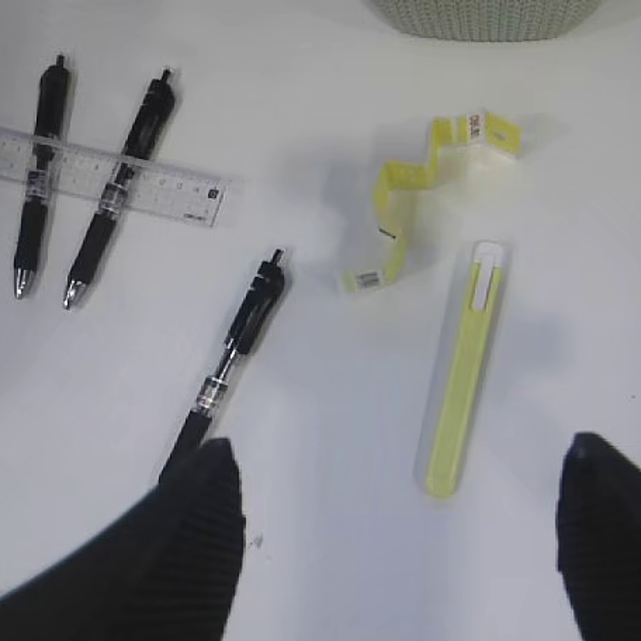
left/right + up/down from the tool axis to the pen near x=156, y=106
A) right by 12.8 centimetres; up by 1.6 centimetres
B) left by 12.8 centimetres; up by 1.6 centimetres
B

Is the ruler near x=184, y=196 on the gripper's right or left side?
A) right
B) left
B

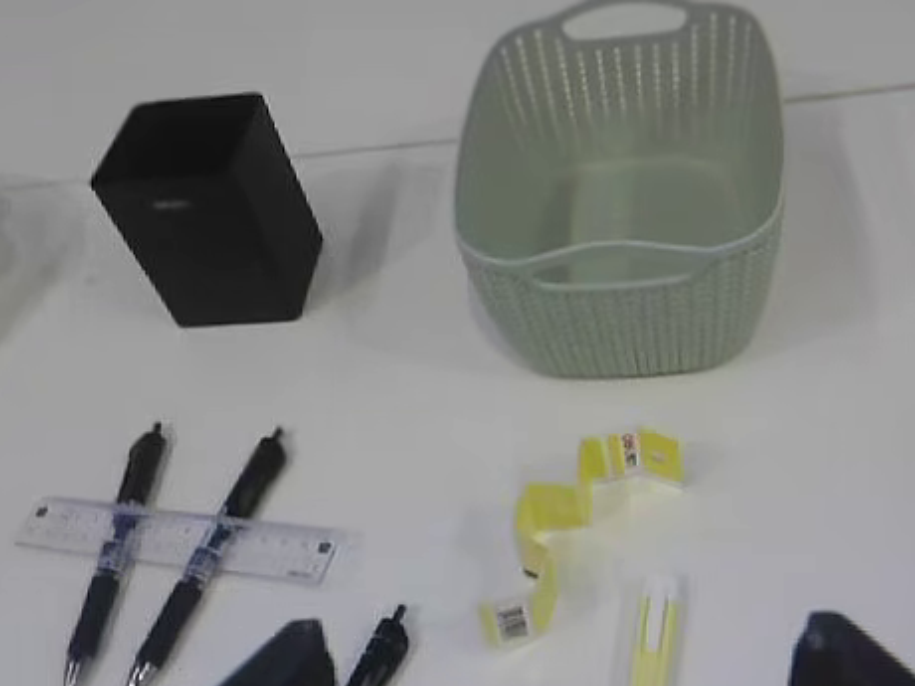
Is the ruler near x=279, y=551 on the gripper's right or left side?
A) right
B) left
B

